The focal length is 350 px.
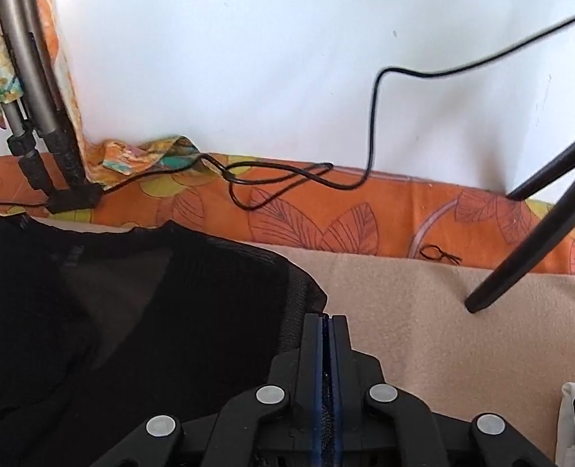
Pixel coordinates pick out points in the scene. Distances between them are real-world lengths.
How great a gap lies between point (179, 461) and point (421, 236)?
22.7 centimetres

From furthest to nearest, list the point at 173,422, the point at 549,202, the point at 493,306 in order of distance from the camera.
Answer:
the point at 549,202, the point at 493,306, the point at 173,422

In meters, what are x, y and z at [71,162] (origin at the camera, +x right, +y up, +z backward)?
(-0.191, 0.063, -0.260)

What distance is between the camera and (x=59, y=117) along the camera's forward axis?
0.23m

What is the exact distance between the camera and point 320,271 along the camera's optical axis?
0.23 metres

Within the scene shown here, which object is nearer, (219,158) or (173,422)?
(173,422)

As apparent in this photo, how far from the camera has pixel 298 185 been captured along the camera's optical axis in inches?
10.99

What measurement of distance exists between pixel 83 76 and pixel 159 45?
90 millimetres

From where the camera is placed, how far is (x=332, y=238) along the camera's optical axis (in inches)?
9.75

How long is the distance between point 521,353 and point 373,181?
0.18m

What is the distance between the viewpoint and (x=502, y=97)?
0.20 meters

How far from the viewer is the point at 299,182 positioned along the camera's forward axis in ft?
0.93

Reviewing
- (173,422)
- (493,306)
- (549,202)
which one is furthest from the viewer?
(549,202)

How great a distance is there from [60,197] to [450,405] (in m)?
0.36

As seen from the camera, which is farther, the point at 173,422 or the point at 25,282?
the point at 25,282

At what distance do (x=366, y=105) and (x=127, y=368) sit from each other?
9.51 inches

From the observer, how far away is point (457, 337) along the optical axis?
193 mm

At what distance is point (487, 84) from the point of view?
0.650 feet

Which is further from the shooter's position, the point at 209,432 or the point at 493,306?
the point at 493,306

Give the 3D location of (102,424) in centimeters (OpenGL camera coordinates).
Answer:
(-11.0, -10.9, -15.8)

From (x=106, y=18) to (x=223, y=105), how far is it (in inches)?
4.98

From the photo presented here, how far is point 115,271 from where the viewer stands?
234mm

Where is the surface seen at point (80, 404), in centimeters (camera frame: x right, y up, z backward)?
(-12.7, -10.0, -16.3)
